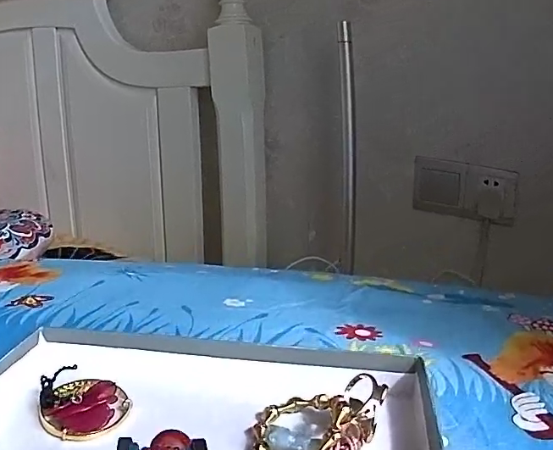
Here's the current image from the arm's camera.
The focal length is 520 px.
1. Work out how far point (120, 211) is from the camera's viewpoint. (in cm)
106.0 cm.
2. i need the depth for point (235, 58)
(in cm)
86.8 cm.
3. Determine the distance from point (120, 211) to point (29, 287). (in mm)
537 mm.
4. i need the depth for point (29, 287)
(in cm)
53.4 cm.
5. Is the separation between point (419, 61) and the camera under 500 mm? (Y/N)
N.
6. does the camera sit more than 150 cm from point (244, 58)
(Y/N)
N.
